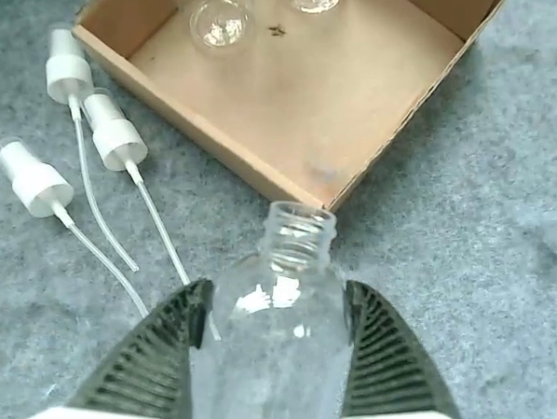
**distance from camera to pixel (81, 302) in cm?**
21.1 centimeters from the camera.

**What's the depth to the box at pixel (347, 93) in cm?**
Somewhere near 23.7 centimeters.

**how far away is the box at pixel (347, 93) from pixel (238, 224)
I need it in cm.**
Estimated: 9.6 centimeters.

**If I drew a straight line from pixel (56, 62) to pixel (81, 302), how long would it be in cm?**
It comes to 12.8 centimeters.

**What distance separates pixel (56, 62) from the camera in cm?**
22.8 centimeters, roughly.

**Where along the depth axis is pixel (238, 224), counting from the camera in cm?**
22.0 centimeters.

